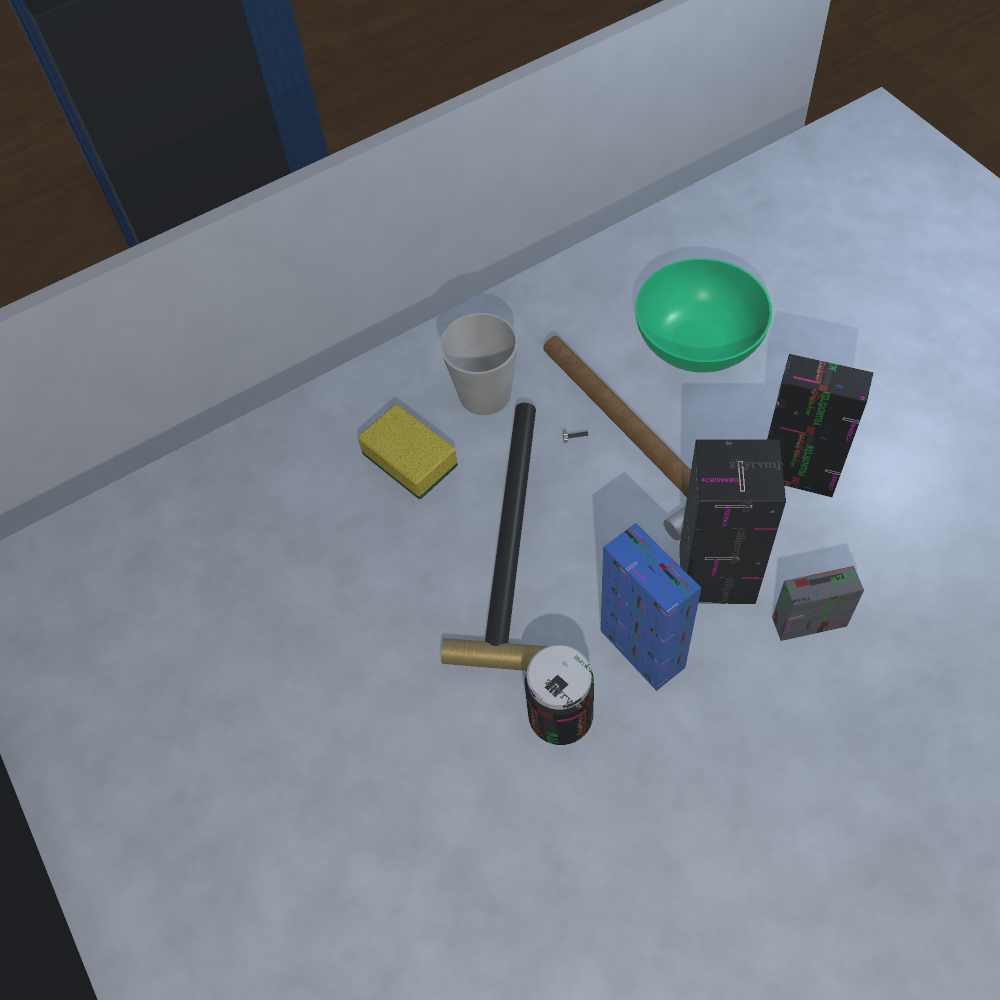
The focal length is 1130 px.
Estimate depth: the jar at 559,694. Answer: 3.4 feet.
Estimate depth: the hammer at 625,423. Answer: 4.3 feet.
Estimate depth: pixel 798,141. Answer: 5.2 feet.
